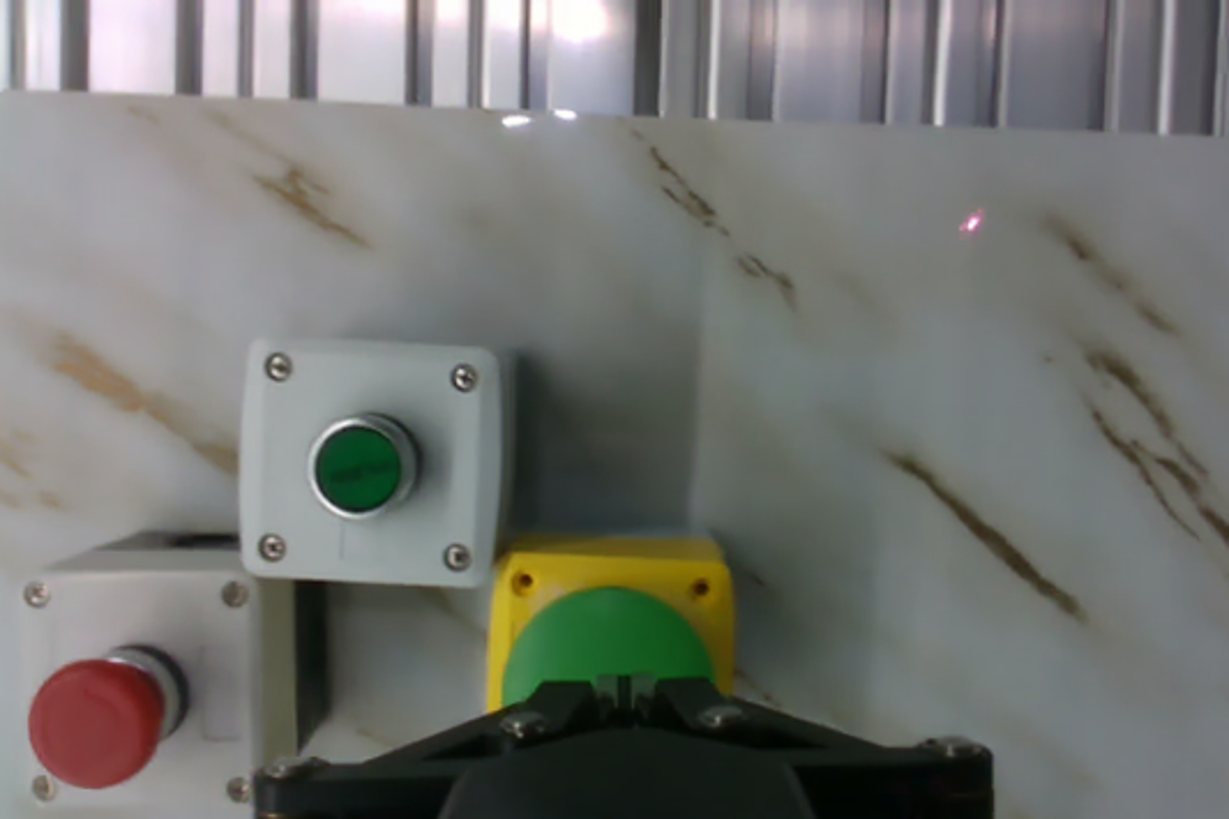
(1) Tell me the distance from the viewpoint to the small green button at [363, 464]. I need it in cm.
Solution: 28.6
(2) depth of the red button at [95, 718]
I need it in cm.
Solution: 27.5
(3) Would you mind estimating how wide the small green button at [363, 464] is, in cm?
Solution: 2.7
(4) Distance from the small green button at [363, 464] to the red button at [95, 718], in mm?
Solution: 95
